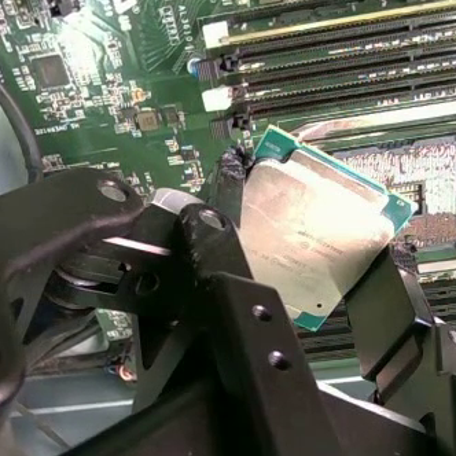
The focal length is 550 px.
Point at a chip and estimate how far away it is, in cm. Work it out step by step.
Position in the image: (50, 69)
Endpoints: (46, 55), (54, 87)
Size in pixels = sqrt((54 - 46)^2 + (87 - 55)^2) = 33 px
True size: about 1.1 cm
Depth = focal length * true size / size in pixels = 550 * 1.1 / 33 = 18.3 cm
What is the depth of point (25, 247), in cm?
8.3
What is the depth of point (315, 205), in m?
0.139
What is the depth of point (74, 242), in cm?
9.4
